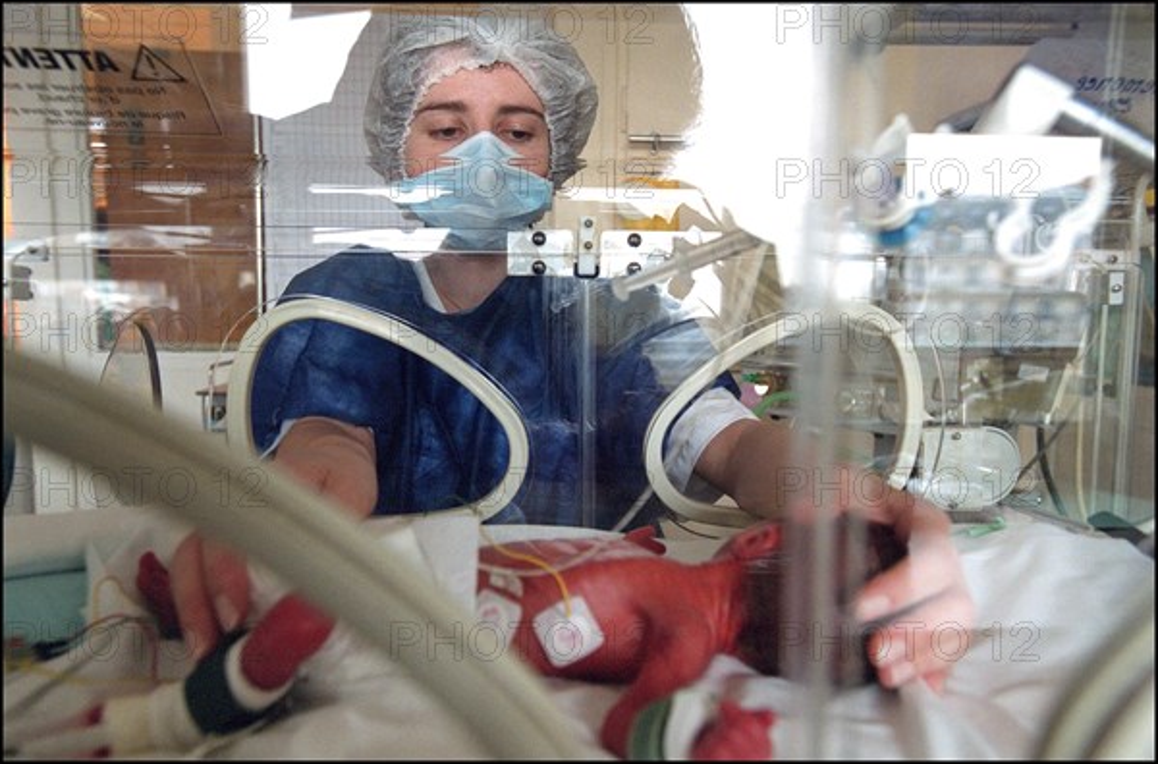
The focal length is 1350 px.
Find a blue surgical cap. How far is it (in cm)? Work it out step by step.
Pixel: (479, 49)
Edge pixels: (375, 78), (593, 81)
Size in the image = sqrt((593 - 375)**2 + (81 - 78)**2) = 218 px
Actual size ~ 19.1 cm
Distance from the camera = focal length * actual size / size in the image = 1350 * 19.1 / 218 = 118.3 cm
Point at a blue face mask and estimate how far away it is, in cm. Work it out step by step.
Pixel: (477, 195)
Edge pixels: (390, 197), (552, 193)
Size in the image = sqrt((552 - 390)**2 + (197 - 193)**2) = 162 px
Actual size ~ 14.3 cm
Distance from the camera = focal length * actual size / size in the image = 1350 * 14.3 / 162 = 119.2 cm
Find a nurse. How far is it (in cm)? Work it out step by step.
Pixel: (520, 332)
Edge pixels: (346, 251), (948, 668)
Size in the image = sqrt((948 - 346)**2 + (668 - 251)**2) = 732 px
Actual size ~ 64.1 cm
Distance from the camera = focal length * actual size / size in the image = 1350 * 64.1 / 732 = 118.2 cm
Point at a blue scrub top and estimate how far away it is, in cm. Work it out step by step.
Pixel: (514, 355)
Edge pixels: (259, 367), (734, 390)
Size in the image = sqrt((734 - 259)**2 + (390 - 367)**2) = 476 px
Actual size ~ 41.8 cm
Distance from the camera = focal length * actual size / size in the image = 1350 * 41.8 / 476 = 118.6 cm
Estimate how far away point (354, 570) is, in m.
0.644
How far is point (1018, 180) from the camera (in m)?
1.082
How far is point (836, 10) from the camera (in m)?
0.746
